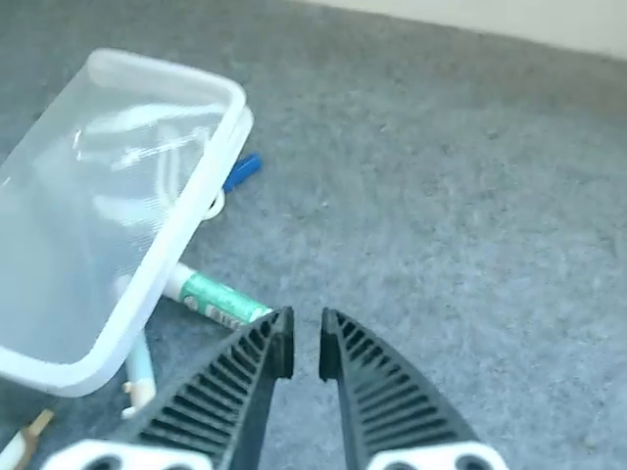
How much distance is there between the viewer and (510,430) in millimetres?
238

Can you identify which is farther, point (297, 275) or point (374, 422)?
point (297, 275)

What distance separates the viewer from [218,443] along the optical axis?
8.0cm

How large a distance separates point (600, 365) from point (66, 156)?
1.197 feet

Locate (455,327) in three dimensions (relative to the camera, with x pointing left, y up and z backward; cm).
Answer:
(-7.8, -5.5, -26.5)

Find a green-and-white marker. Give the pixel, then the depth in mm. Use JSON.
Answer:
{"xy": [216, 300], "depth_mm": 241}

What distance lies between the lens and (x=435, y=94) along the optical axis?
375 mm

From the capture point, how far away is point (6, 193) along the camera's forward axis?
0.28 meters

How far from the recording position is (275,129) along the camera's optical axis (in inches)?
13.13

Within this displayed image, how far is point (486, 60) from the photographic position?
40.9cm

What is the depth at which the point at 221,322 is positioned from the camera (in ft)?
0.79

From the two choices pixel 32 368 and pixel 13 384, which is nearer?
pixel 32 368

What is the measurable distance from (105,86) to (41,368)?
0.23 m

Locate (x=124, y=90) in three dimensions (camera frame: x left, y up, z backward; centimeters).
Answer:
(15.2, 11.0, -33.6)

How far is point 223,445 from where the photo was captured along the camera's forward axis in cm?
8.0

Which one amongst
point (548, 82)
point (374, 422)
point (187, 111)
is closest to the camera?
point (374, 422)

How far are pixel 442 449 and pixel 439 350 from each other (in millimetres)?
190

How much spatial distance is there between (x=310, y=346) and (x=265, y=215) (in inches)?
3.61
